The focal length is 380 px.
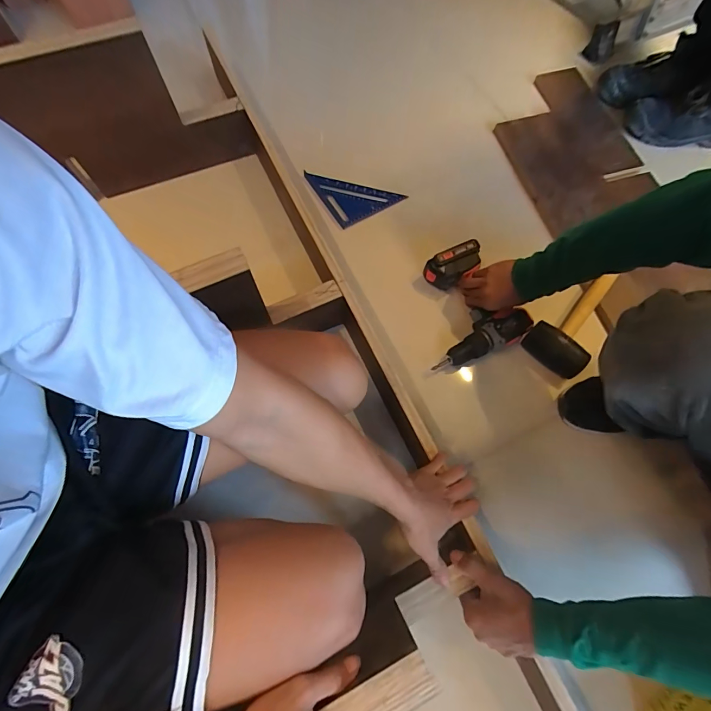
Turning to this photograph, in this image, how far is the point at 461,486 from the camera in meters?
0.564

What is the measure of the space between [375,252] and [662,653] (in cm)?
77.1

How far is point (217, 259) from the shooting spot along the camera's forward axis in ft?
1.654

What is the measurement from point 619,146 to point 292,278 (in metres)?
0.819

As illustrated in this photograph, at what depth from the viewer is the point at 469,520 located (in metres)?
0.569

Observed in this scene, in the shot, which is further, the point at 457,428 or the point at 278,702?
the point at 457,428

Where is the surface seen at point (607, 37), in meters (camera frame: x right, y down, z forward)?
(0.587, -0.743, 0.897)

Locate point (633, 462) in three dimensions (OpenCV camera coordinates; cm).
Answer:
(49.2, 19.0, 68.0)

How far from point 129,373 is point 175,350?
29 millimetres

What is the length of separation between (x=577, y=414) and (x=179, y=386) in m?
0.719

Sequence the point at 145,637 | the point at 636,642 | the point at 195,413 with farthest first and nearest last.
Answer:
the point at 636,642
the point at 145,637
the point at 195,413

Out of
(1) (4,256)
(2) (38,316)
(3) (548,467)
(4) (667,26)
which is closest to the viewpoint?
(1) (4,256)

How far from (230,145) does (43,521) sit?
2.626ft

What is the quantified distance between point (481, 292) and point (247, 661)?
636 mm

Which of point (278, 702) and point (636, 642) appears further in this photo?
point (636, 642)

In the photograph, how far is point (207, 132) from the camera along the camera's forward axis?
84.6 centimetres

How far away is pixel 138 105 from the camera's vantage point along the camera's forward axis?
0.775 metres

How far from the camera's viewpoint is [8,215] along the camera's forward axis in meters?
0.171

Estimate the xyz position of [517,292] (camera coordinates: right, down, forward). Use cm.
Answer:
(28.7, -11.1, 68.2)

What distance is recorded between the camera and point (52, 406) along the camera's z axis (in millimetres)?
379

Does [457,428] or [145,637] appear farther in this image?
[457,428]

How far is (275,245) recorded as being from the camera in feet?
2.805

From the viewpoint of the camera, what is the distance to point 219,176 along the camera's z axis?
0.886 meters
